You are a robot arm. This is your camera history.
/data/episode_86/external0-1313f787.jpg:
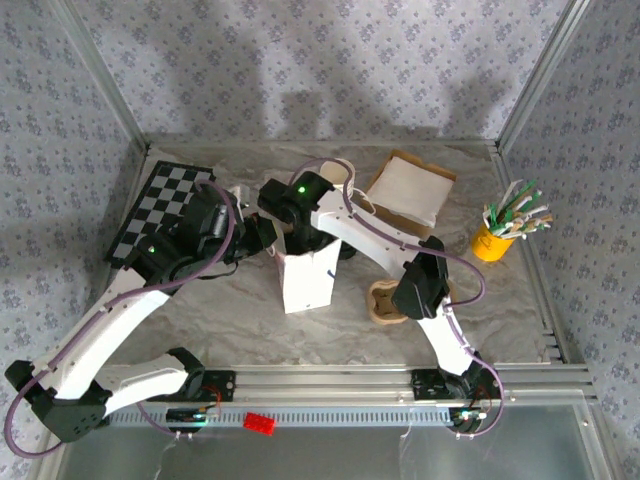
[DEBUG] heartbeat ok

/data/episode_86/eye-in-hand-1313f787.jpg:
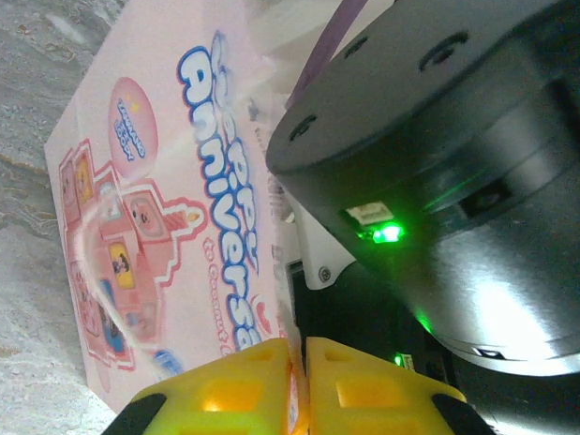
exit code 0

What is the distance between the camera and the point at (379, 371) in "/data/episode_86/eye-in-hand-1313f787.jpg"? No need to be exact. approx. 3 in
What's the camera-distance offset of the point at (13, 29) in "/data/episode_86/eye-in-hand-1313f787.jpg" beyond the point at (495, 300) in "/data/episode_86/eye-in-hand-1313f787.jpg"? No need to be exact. approx. 10 in
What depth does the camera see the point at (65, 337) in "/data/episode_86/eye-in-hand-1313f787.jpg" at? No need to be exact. approx. 12 in
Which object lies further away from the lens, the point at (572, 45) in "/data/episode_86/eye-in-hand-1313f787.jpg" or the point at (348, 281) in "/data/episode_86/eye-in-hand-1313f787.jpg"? the point at (348, 281) in "/data/episode_86/eye-in-hand-1313f787.jpg"
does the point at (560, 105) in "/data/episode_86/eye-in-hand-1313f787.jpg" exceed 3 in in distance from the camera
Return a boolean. false
